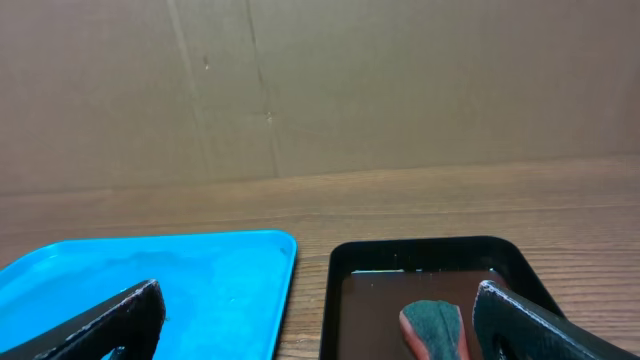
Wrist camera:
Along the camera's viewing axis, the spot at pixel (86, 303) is 38.1 centimeters out.
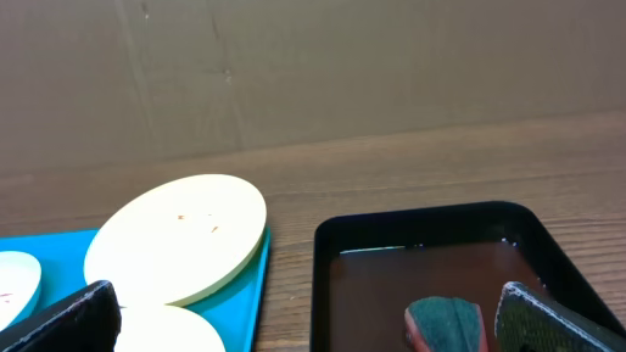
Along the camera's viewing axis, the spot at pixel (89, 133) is 65.7 centimeters out.
